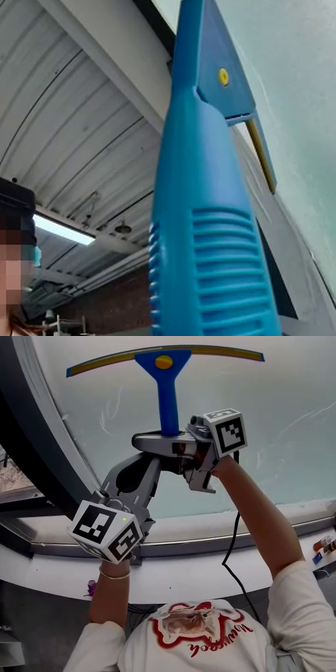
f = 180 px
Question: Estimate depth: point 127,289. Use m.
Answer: 2.87 m

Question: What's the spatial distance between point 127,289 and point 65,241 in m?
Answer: 1.30 m

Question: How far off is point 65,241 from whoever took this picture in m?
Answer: 2.74 m

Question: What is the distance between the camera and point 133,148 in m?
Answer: 1.90 m

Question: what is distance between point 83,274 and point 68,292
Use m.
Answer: 0.50 m

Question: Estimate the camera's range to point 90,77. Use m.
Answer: 1.44 m

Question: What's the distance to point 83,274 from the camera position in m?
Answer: 3.62 m

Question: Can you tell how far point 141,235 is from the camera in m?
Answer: 2.97 m

